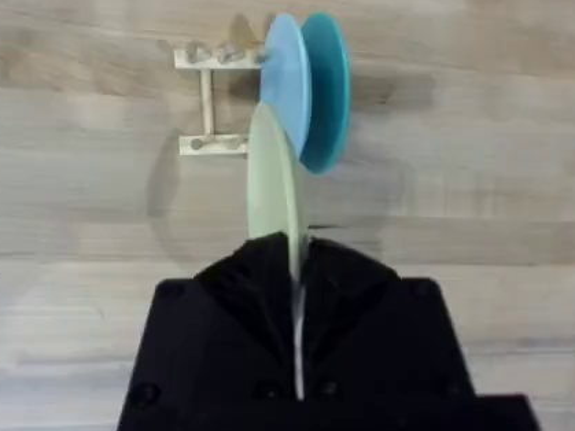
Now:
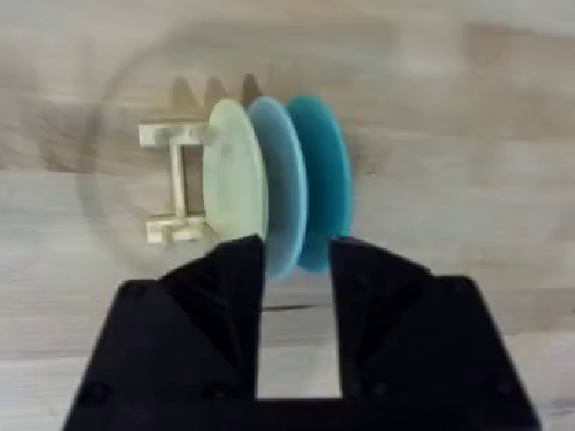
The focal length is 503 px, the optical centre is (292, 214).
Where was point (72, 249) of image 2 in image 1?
[119, 164]
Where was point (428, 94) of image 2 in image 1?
[436, 30]
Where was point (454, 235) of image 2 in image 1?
[467, 165]
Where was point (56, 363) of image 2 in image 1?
[106, 266]
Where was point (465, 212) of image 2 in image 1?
[477, 142]
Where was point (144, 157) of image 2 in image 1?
[181, 82]
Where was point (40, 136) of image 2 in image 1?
[94, 64]
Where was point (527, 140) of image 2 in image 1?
[535, 75]
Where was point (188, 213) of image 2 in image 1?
[219, 134]
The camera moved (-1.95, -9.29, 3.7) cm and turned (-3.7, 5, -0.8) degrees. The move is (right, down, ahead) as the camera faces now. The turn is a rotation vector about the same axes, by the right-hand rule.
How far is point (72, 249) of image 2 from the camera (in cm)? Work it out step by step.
Same point in image 1: (119, 164)
Lens distortion: small
Corrected for the turn = (119, 164) rotated by (3.7, -5, 0.8) degrees = (67, 126)
Shift in y = 126 - 249 = -123 px
Pixels from centre = 126 - 214 = -88 px
Depth = (focal length · move down - pixels from centre · move ahead) / shift = (503 · (-9.29) - (-88) · 3.7) / (-123) = (-4672.87 - (-325.6)) / (-123) = -4347.27 / (-123) = 35.3 cm
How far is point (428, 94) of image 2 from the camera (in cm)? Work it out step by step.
Same point in image 1: (436, 30)
Lens distortion: small
Corrected for the turn = (436, 30) rotated by (3.7, -5, 0.8) degrees = (395, -2)
Shift in y = -2 - 94 = -96 px
Pixels from centre = -2 - 214 = -216 px
Depth = (focal length · move down - pixels from centre · move ahead) / shift = (503 · (-9.29) - (-216) · 3.7) / (-96) = (-4672.87 - (-799.2)) / (-96) = -3873.67 / (-96) = 40.4 cm
